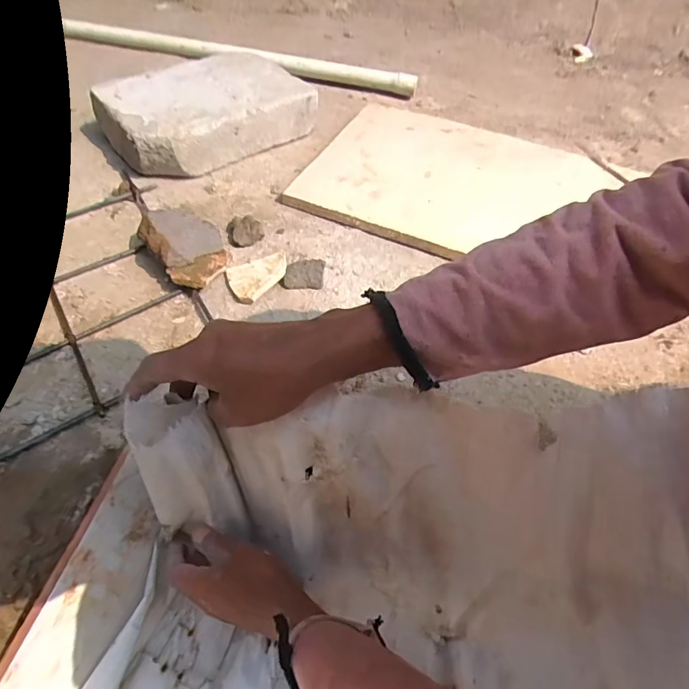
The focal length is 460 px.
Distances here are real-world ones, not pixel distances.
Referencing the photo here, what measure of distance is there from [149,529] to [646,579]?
43.1 centimetres

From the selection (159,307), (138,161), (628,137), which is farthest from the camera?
(628,137)

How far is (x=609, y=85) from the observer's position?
1.073m

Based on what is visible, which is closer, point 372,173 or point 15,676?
point 15,676

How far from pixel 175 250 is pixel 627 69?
4.026ft

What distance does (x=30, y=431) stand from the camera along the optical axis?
0.424 metres

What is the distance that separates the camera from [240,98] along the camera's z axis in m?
0.725

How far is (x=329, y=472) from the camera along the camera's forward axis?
331 mm

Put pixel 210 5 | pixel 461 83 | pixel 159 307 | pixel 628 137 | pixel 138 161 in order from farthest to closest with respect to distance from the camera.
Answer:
pixel 210 5 > pixel 461 83 > pixel 628 137 > pixel 138 161 > pixel 159 307

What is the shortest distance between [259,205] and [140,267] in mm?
198

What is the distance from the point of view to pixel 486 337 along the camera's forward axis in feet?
0.894

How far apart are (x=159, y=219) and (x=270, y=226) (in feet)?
0.490

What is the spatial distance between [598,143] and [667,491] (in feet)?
2.668

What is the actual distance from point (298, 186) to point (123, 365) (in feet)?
1.154

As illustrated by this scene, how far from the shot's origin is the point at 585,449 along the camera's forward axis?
0.312m

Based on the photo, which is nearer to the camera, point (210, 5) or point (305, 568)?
point (305, 568)

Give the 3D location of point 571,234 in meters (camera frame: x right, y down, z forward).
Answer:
(0.129, -0.063, 0.258)

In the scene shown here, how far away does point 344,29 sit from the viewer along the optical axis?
1.155 meters

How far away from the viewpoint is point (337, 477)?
0.332m

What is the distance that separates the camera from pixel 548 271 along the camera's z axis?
0.842 ft

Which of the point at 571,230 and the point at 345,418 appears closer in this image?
the point at 571,230

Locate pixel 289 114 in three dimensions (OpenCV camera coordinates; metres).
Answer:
(-0.091, -0.380, 0.752)

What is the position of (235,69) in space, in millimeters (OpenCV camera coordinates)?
(-189, -476, 788)
